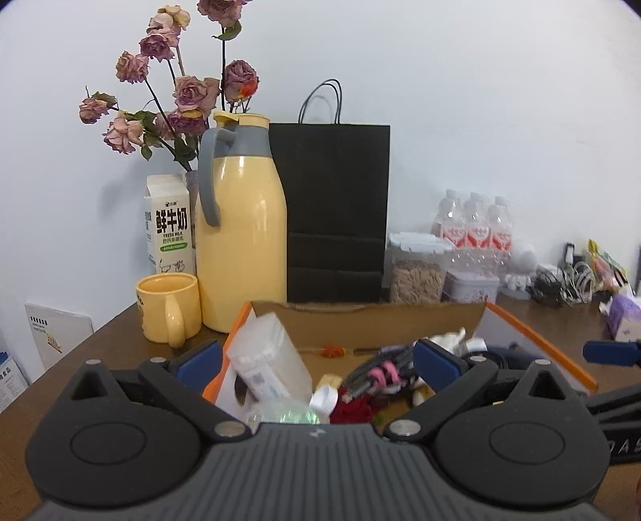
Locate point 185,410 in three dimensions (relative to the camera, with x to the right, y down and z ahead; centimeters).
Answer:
(-3.3, 3.6, 6.3)

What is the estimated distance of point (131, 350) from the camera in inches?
13.61

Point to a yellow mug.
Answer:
(168, 309)

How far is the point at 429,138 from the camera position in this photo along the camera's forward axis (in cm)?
58.0

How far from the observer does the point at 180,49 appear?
0.53 metres

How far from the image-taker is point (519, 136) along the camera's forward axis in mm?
561

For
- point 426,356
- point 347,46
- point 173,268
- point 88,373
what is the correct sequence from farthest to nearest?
1. point 347,46
2. point 173,268
3. point 426,356
4. point 88,373

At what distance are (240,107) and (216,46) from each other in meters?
0.28

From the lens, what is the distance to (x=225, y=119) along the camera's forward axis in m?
0.35

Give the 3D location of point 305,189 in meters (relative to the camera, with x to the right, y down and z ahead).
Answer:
(-0.023, -0.138, 0.519)

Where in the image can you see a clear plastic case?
[269,361]

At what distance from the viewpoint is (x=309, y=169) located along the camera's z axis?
0.51 meters

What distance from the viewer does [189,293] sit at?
38.4 cm

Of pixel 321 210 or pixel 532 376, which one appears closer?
pixel 532 376

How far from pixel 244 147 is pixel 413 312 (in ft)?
1.04

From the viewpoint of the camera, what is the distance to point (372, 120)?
577 millimetres

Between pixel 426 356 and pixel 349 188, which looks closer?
pixel 426 356

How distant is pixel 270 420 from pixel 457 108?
2.269ft

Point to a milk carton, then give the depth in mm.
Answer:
(168,229), 468 mm

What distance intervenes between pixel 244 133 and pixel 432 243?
0.35 metres
